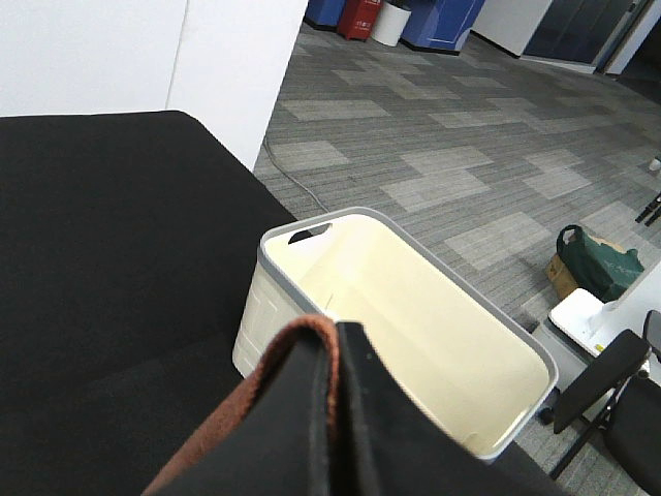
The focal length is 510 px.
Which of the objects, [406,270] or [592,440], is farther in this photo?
[592,440]

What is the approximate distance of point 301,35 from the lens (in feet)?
15.327

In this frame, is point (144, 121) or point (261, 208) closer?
point (261, 208)

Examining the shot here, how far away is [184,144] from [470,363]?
0.770 metres

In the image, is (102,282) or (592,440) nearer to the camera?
(102,282)

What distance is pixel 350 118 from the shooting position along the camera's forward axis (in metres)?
3.535

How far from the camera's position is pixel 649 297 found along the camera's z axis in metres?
1.770

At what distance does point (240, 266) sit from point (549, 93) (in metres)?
6.131

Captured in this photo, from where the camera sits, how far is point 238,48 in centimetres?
131.6

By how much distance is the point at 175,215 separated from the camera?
937mm

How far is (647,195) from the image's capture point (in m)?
4.332

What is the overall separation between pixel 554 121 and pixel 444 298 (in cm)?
506.9

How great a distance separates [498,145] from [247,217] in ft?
11.468

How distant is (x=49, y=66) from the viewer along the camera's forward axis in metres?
1.009

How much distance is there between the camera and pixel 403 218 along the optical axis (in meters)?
2.674

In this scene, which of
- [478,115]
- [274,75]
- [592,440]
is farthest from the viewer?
[478,115]

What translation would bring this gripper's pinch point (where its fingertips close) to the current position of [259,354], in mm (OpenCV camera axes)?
(-90, 139, 550)

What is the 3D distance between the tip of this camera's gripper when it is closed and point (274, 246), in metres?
0.542

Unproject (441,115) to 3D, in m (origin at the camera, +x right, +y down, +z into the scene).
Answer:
(0.934, -0.910, 4.232)

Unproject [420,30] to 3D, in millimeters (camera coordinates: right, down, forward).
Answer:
(1007, -2127, 5604)

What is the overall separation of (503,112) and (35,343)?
4880 mm

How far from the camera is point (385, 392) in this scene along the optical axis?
0.086 m

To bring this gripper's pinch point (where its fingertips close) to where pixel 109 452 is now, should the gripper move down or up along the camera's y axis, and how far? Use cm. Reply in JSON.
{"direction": "down", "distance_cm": 22.1}

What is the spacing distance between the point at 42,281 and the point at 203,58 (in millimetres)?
732

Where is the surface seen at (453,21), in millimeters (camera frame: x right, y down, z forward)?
(1421, -2314, 5828)

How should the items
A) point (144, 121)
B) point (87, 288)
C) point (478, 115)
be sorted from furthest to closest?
1. point (478, 115)
2. point (144, 121)
3. point (87, 288)

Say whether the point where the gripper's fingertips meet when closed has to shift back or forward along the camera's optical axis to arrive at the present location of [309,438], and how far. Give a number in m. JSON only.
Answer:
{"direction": "back", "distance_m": 0.049}
